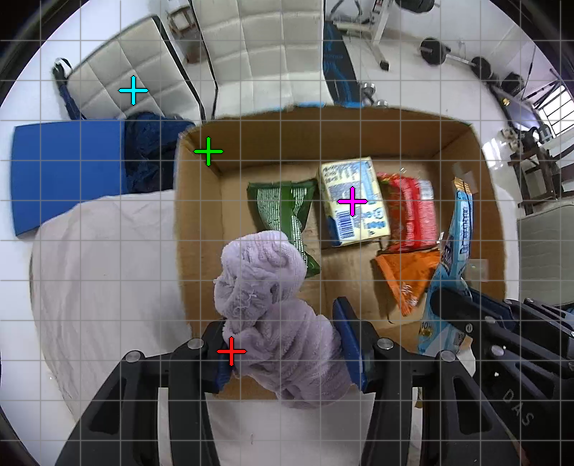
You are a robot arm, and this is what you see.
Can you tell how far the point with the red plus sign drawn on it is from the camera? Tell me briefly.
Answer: Approximately 7.9 cm.
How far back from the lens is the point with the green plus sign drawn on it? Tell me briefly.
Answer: About 21.4 cm from the camera.
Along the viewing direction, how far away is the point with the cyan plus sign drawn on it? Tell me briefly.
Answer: 44.3 cm from the camera.
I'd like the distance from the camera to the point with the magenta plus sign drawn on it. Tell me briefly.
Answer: It's about 22.5 cm away.
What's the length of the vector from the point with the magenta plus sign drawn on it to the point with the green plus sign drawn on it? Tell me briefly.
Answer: About 16.5 cm, straight-line.
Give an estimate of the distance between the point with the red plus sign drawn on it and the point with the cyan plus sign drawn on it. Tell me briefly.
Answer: Straight line: 80.5 cm.
